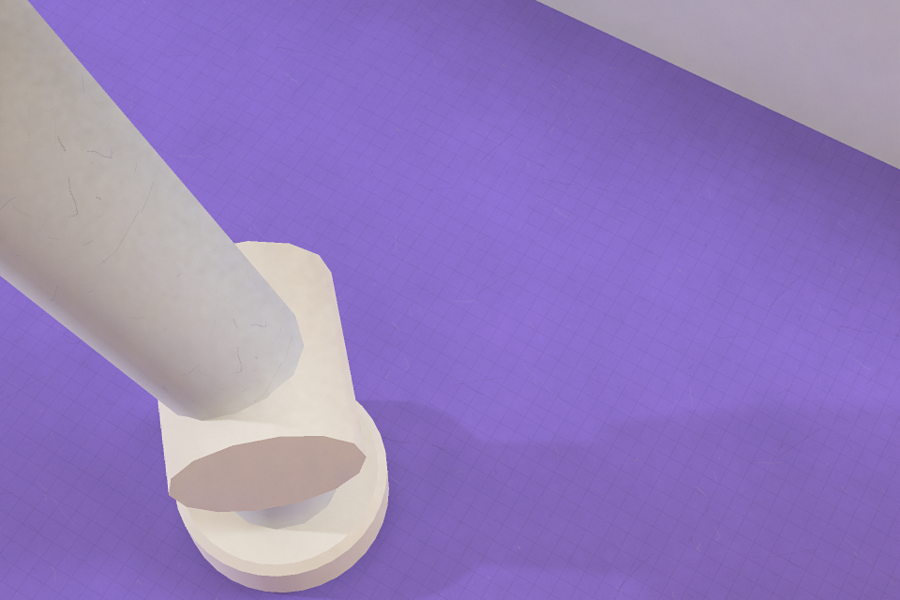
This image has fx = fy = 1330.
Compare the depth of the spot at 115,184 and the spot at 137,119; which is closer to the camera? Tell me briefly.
Should be the spot at 115,184.
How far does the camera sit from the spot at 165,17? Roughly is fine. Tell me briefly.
751 millimeters.
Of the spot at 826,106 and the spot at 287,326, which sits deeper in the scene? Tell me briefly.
The spot at 826,106 sits farther back.
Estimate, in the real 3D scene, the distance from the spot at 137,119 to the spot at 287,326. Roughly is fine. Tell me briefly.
About 299 millimeters, straight-line.
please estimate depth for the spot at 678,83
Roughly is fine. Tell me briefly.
Close to 735 millimeters.
